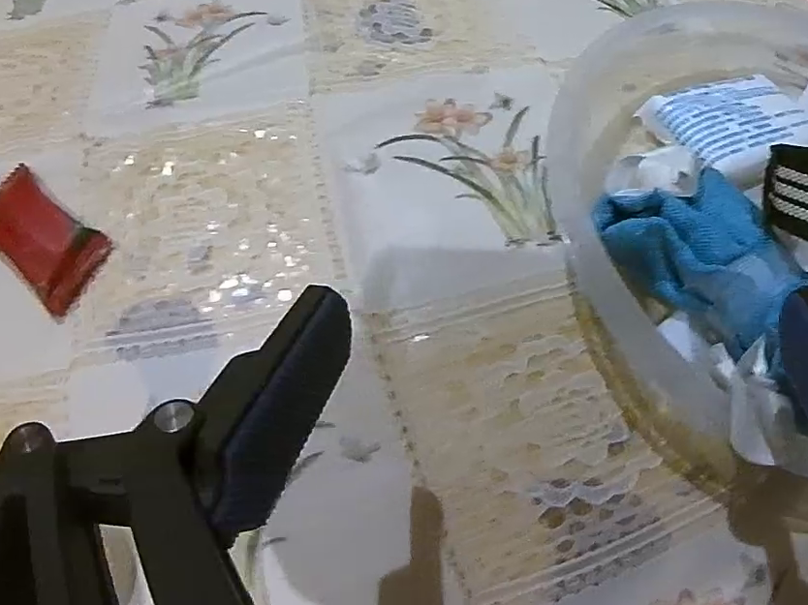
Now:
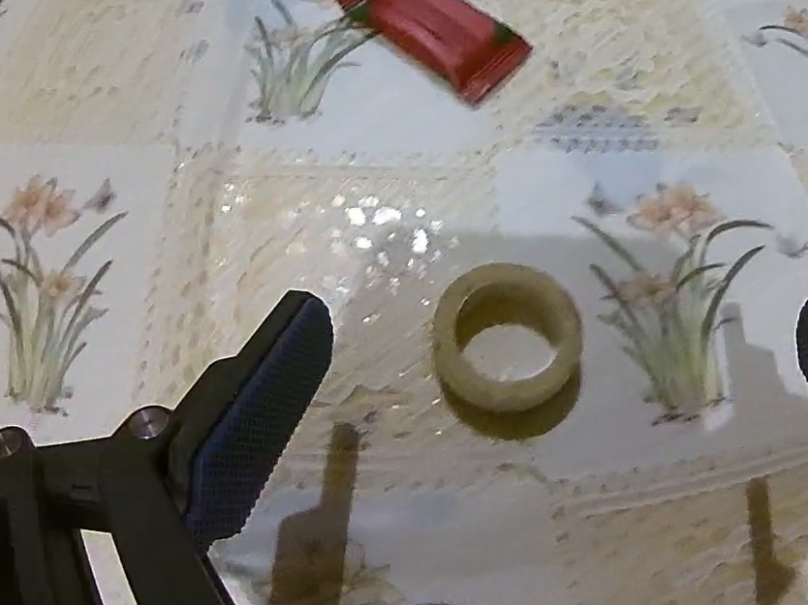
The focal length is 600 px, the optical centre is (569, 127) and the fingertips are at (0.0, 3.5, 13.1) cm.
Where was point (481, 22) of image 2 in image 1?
[63, 226]
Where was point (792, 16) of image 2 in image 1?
[428, 115]
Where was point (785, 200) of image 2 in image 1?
[352, 390]
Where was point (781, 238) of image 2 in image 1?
[345, 439]
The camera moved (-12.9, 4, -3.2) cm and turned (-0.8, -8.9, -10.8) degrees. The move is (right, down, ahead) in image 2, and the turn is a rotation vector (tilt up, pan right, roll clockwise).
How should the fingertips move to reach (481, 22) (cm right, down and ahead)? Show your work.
Match in image 1: (63, 226)
Lens distortion: too large to triangulate
Depth by eye: about 21.7 cm
Right of the camera: about -3.3 cm
Down from the camera: about -3.9 cm
Offset = (right, down, depth) - fingertips = (-3.3, -3.9, 21.7) - (0.0, 3.5, 13.1) = (-3.3, -7.4, 8.6) cm
Between the fingers? no
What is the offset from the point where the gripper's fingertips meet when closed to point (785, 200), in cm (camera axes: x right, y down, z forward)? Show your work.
Match in image 1: (352, 390)
Lens distortion: too large to triangulate
Depth by eye: about 20.2 cm
Right of the camera: about 7.7 cm
Down from the camera: about 2.6 cm
Offset = (right, down, depth) - fingertips = (7.7, 2.6, 20.2) - (0.0, 3.5, 13.1) = (7.7, -0.9, 7.1) cm
Between the fingers? no
